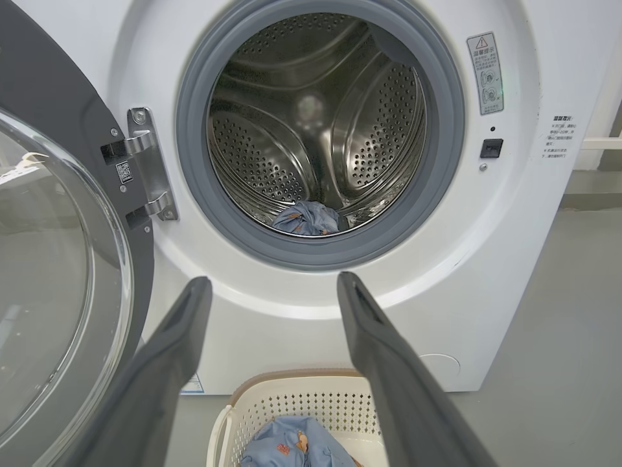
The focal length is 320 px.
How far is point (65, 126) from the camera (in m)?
0.25
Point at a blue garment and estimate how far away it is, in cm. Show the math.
Pixel: (308, 218)
Opposite edges: (276, 218), (338, 218)
Span in the image = 338 − 276 = 62 px
Actual span ≈ 10.7 cm
Depth = focal length × actual span ÷ span in the image = 320 × 10.7 ÷ 62 = 55.2 cm
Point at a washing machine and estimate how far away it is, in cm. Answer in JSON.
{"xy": [104, 133], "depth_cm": 28.4}
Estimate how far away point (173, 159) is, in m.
0.36
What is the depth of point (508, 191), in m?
0.35
